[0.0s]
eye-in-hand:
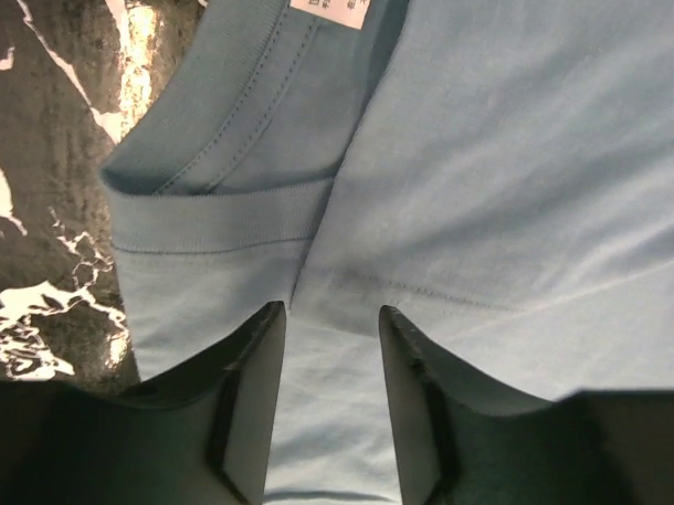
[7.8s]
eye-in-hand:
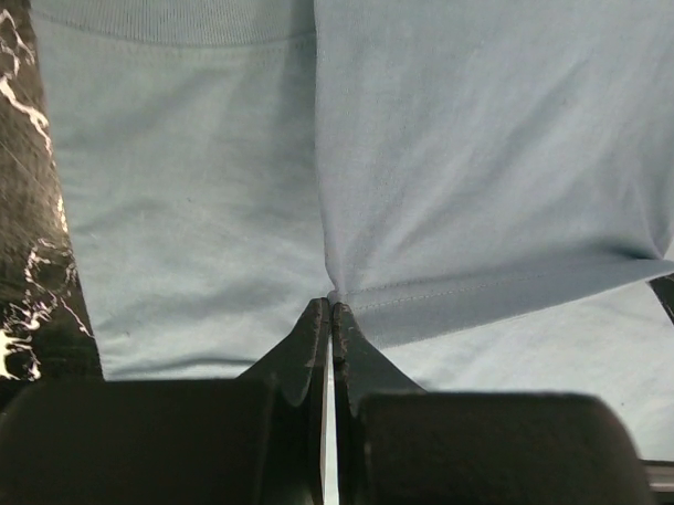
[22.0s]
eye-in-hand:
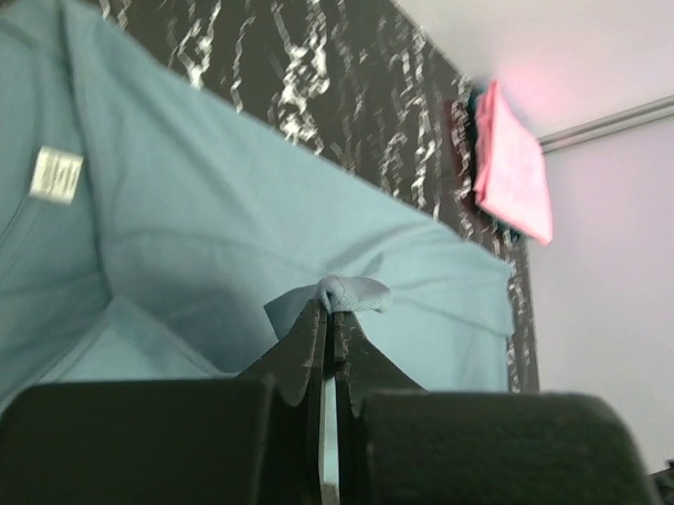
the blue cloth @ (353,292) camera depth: 14.2 centimetres
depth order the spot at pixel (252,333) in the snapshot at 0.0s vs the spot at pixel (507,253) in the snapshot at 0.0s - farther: The spot at pixel (507,253) in the snapshot at 0.0s
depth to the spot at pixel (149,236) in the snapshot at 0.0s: 13.6 centimetres
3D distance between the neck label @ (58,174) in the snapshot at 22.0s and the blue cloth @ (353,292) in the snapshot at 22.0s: 19.9 centimetres
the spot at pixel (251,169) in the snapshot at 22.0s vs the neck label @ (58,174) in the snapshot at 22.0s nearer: The neck label @ (58,174) in the snapshot at 22.0s
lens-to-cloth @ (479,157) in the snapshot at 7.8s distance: 19.5 centimetres
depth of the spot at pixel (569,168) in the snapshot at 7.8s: 21.0 centimetres
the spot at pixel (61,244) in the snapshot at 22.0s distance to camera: 23.8 centimetres
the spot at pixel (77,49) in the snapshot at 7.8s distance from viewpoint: 15.1 centimetres
